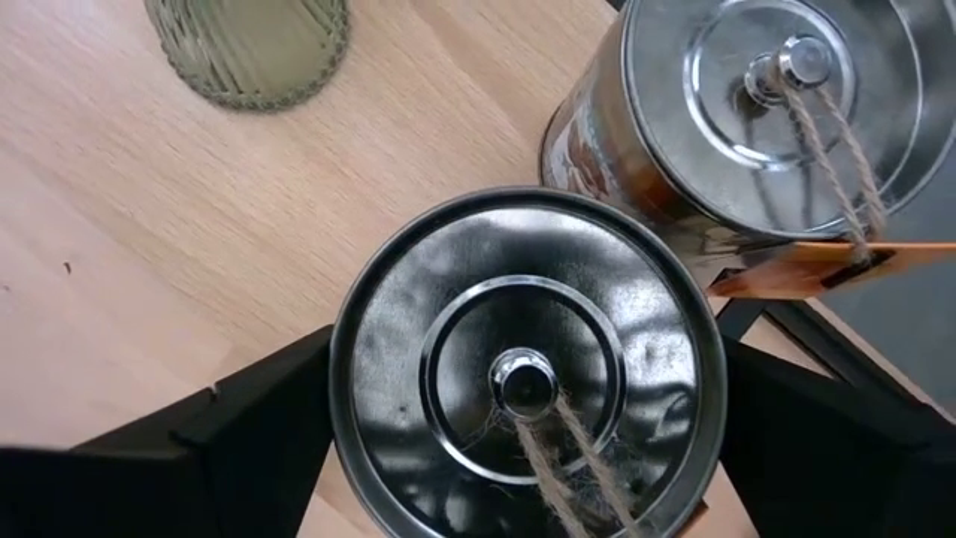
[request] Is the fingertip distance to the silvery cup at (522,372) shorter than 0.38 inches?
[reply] Nope
